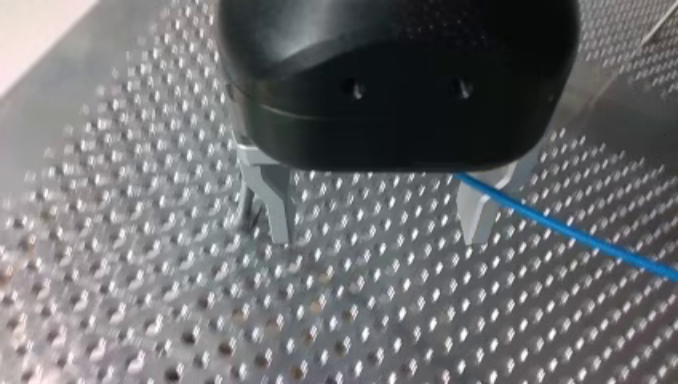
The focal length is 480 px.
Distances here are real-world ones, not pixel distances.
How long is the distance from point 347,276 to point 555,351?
14.1cm

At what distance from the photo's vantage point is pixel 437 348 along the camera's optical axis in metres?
0.291

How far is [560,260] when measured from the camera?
1.160ft

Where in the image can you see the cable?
(563,229)

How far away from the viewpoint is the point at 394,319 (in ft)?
0.964

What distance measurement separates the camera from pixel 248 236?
0.987 ft

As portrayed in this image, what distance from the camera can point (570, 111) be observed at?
462 mm

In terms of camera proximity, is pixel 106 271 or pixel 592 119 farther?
pixel 592 119

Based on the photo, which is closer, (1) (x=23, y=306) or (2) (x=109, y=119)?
(1) (x=23, y=306)

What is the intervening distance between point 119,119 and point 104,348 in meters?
0.156

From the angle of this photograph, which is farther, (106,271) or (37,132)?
(37,132)

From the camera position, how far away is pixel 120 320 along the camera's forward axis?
10.05 inches

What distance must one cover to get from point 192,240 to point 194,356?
0.068 metres

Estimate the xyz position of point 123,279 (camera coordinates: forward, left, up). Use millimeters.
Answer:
(267, 121, -39)

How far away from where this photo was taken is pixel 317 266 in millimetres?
300

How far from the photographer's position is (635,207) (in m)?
0.407

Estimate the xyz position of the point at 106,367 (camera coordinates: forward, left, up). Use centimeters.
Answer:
(24.2, 11.8, -7.9)

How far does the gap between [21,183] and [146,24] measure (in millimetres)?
167
